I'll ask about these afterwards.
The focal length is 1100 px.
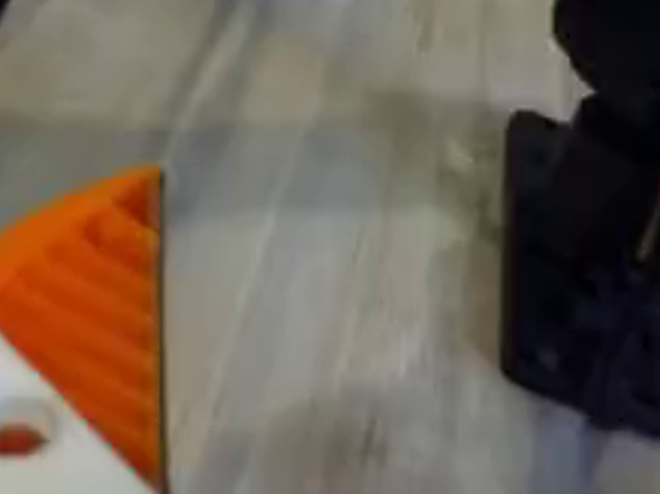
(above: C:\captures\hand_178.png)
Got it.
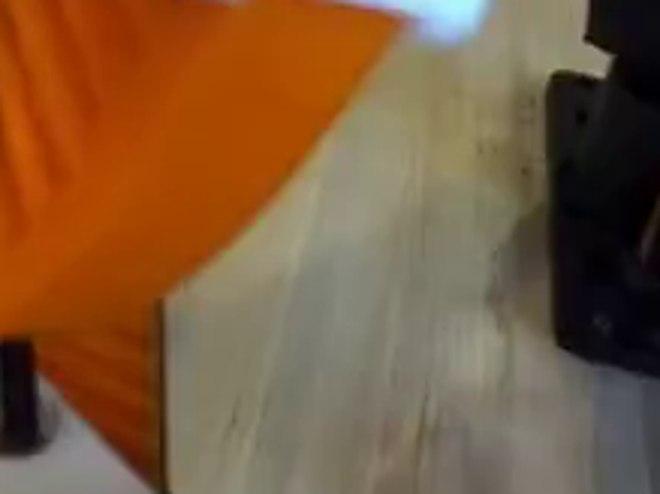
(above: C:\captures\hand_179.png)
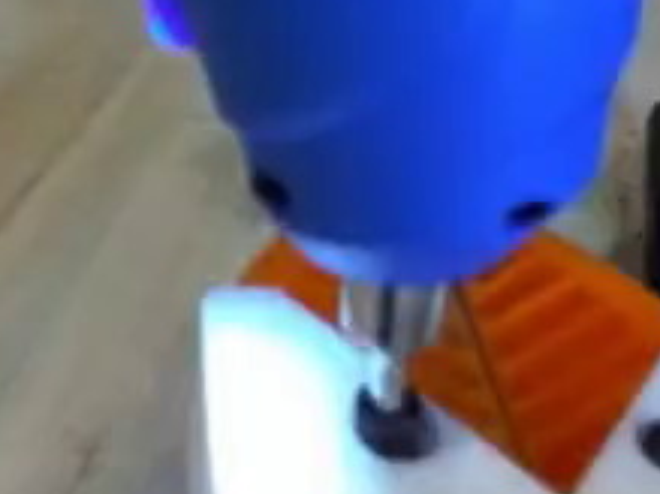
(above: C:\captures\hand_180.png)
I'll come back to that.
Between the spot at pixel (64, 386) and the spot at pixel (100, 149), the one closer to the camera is the spot at pixel (64, 386).
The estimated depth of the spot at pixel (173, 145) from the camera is 0.48 metres.
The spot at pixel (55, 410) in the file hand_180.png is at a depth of 0.36 metres.
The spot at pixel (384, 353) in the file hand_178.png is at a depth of 0.43 metres.
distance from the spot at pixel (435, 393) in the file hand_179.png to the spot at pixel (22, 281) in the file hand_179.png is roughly 0.29 metres
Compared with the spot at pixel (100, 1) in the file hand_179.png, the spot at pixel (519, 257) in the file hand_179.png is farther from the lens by 0.36 metres.
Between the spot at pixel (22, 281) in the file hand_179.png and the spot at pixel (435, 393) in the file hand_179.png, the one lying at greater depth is the spot at pixel (435, 393) in the file hand_179.png.
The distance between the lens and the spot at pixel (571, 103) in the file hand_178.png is 0.64 metres.
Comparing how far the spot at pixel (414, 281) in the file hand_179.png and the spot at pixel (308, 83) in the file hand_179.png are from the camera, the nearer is the spot at pixel (308, 83) in the file hand_179.png.
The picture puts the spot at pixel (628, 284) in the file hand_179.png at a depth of 0.45 metres.
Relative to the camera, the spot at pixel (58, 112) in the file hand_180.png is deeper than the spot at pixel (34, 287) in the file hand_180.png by 0.09 metres.
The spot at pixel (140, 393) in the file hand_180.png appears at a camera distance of 0.37 metres.
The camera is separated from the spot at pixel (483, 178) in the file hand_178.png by 0.55 metres.
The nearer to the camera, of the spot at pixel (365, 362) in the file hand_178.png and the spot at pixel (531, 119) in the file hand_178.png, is the spot at pixel (365, 362) in the file hand_178.png.
